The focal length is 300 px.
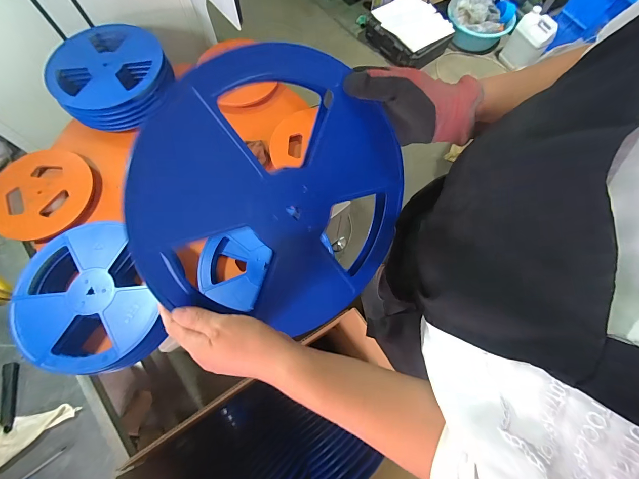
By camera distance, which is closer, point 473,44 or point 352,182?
point 352,182

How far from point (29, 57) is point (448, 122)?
4.021ft

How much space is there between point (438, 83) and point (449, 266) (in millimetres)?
199

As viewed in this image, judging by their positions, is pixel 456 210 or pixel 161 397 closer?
pixel 456 210

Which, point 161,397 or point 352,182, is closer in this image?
point 352,182

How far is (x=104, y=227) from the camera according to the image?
0.699 metres

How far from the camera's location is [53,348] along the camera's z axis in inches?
24.37

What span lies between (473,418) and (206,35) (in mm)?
1397

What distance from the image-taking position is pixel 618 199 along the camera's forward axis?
0.170m

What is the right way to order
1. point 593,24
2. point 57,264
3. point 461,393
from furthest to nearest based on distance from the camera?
point 593,24, point 57,264, point 461,393

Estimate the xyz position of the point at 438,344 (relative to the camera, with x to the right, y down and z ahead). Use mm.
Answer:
(106, 94, 272)

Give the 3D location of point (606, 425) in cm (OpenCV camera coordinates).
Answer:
(13.6, 8.8, 14.4)

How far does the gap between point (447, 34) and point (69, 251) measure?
6.170 feet

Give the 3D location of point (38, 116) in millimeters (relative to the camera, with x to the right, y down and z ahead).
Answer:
(-923, -404, 1003)

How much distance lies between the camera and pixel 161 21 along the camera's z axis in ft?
3.467

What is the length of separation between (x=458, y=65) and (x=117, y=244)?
1909 mm

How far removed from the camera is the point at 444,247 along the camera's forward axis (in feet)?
0.874

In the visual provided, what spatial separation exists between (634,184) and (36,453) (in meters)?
1.110

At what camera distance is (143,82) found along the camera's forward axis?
835 millimetres

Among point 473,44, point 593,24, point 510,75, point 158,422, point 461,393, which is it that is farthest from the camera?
point 473,44

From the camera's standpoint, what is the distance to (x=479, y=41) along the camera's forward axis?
168.0cm

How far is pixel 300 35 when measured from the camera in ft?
5.653

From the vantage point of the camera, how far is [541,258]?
0.187 meters
